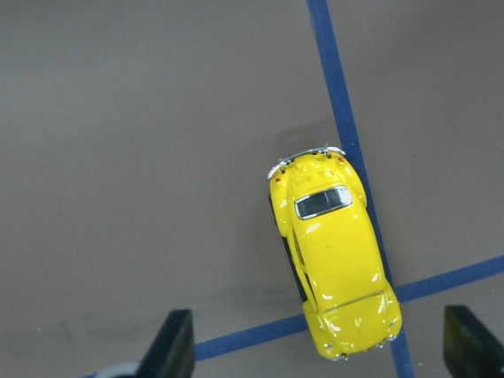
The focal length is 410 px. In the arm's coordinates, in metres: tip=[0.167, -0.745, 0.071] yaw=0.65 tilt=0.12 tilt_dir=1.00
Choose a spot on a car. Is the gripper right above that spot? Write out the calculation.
Car: pixel (317, 195)
Spot straight below the gripper: (302, 285)
Error right in the image ≈ 0.006 m
Error up in the image ≈ 0.044 m
Image right, in the arm's axes = (cos(yaw), sin(yaw)) = (cos(0.65), sin(0.65)) = (0.796, 0.605)
Image up, in the arm's axes = (-sin(yaw), cos(yaw)) = (-0.605, 0.796)
Move = error right × image right + error up × image up = 0.006 × (0.796, 0.605) + 0.044 × (-0.605, 0.796) = (-0.022, 0.039) m
New position = tip + move = (0.167, -0.745) + (-0.022, 0.039) = (0.145, -0.706) m
Length of the move = √((-0.022)² + 0.039²) = 0.045 m
Lined up (within 0.02 m)? 0.045 ≥ 0.02, so no
